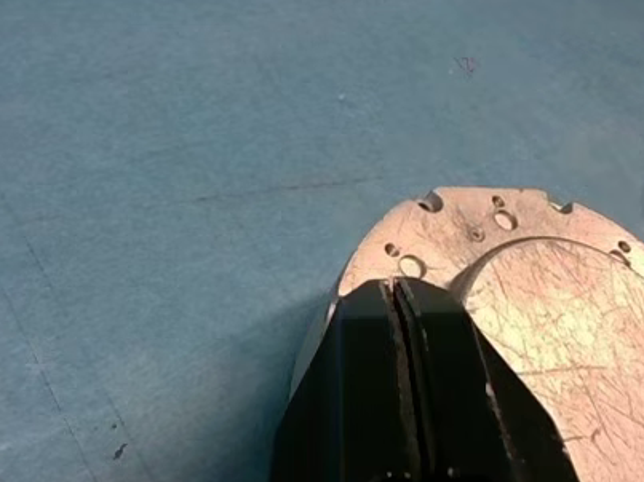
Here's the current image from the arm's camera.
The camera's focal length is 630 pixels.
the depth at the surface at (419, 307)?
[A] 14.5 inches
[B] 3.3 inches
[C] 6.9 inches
[B] 3.3 inches
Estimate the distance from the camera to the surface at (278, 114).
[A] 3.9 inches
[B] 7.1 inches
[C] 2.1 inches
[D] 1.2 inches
[B] 7.1 inches
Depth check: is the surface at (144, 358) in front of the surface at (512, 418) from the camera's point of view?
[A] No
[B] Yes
[A] No
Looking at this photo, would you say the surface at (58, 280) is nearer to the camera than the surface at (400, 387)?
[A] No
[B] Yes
[A] No
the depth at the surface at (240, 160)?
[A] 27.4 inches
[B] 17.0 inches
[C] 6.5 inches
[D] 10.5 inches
[C] 6.5 inches
